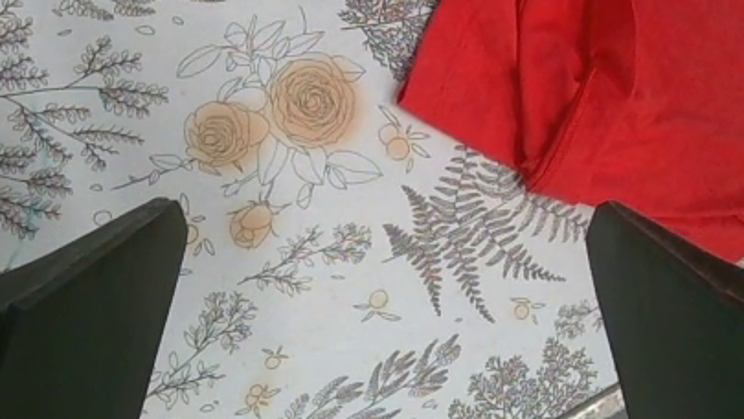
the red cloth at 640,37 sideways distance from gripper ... 11.9 centimeters right
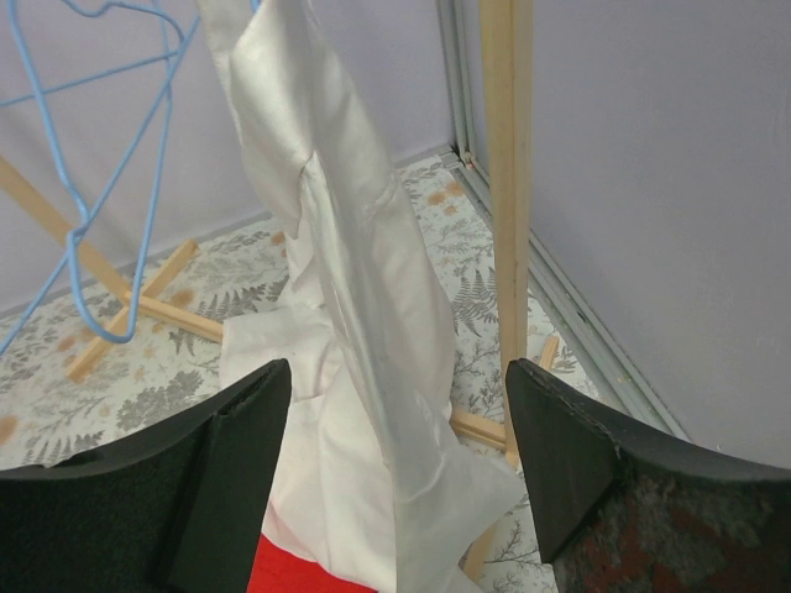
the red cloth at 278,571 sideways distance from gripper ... 11.5 centimeters left
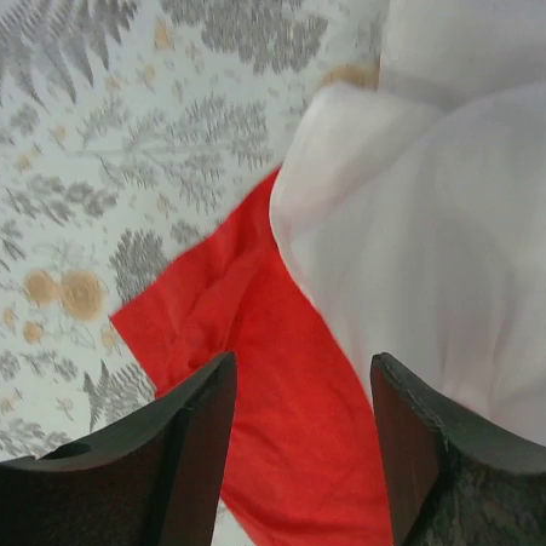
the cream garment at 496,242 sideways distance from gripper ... 9.2 centimeters right
